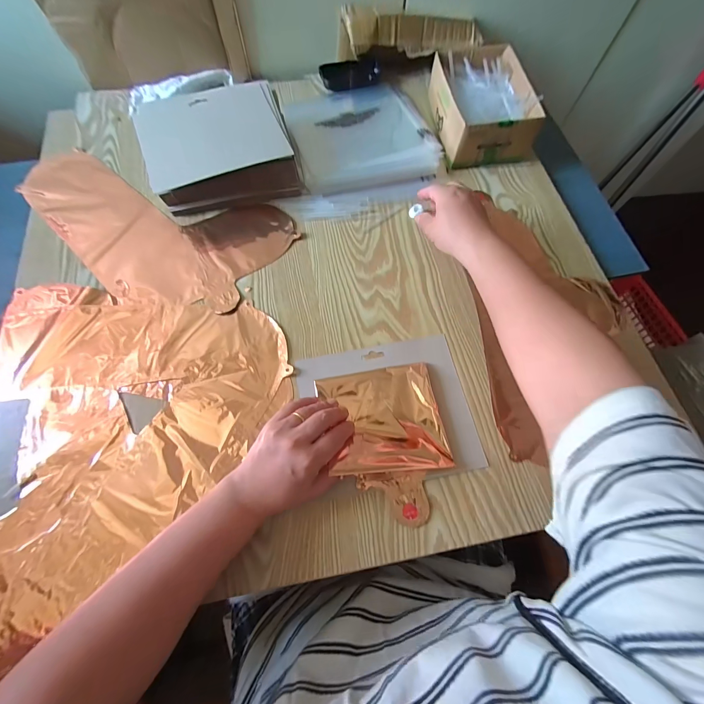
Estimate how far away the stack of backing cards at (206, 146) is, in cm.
49.0
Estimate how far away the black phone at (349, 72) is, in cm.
58.8
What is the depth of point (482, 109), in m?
0.494
